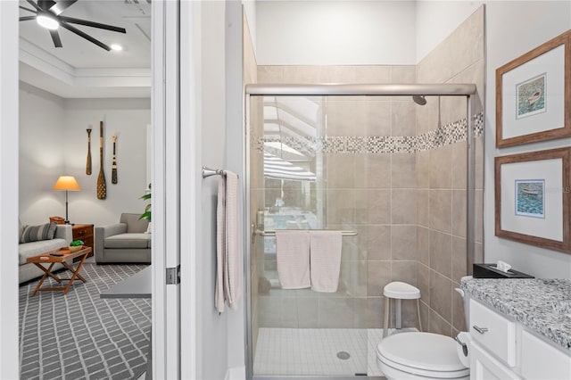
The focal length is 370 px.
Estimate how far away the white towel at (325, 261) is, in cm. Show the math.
Opposite edges: (325, 230), (325, 292)
Physical size ≈ 38.6 cm
Size in the image = 292 - 230 = 62 px
Depth = focal length × physical size / size in the image = 370 × 38.6 / 62 = 230.4 cm
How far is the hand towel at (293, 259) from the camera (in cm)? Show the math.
Opposite edges: (292, 230), (293, 289)
Physical size ≈ 36.7 cm
Size in the image = √((293 - 292)² + (289 - 230)²) = 59 px
Depth = focal length × physical size / size in the image = 370 × 36.7 / 59 = 230.2 cm
